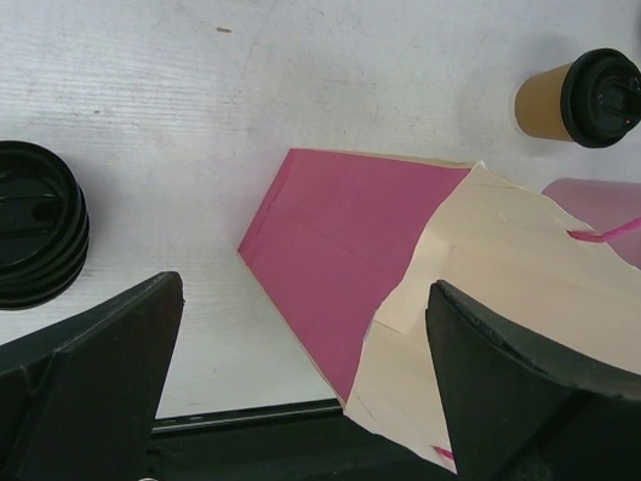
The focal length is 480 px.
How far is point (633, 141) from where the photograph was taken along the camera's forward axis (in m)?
0.578

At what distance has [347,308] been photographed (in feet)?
0.696

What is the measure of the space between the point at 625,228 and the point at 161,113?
0.339 metres

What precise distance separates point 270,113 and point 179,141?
3.27 inches

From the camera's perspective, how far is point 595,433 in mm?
58

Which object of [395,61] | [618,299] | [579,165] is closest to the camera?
[618,299]

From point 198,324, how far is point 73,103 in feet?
0.692

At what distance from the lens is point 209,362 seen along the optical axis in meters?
0.443

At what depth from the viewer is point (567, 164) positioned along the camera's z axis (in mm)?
549

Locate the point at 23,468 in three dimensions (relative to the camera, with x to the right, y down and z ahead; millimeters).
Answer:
(-45, 35, 72)

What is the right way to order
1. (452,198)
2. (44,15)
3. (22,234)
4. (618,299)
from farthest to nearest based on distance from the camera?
(44,15)
(22,234)
(618,299)
(452,198)

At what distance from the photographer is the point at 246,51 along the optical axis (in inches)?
15.97

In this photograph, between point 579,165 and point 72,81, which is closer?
point 72,81

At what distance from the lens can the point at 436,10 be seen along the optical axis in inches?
18.10

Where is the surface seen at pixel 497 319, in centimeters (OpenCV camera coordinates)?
(3.9, 1.7, 10.4)

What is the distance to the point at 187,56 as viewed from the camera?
39.0 cm

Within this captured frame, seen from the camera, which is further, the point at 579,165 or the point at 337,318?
the point at 579,165

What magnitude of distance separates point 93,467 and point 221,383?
0.370 meters

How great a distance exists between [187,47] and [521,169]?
1.216 feet

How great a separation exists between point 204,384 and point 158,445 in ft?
0.225

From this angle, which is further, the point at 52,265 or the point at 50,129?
the point at 50,129

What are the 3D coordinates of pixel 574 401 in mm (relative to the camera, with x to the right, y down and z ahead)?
(34, 21, 63)

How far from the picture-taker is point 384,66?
0.451m
